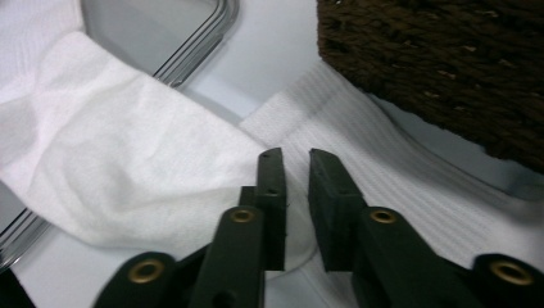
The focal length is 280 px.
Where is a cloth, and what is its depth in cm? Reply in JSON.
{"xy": [125, 163], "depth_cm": 10.5}
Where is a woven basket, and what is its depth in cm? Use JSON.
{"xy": [444, 57], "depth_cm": 9.3}
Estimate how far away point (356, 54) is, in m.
0.117
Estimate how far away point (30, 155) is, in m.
0.120
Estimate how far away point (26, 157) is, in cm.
12.0
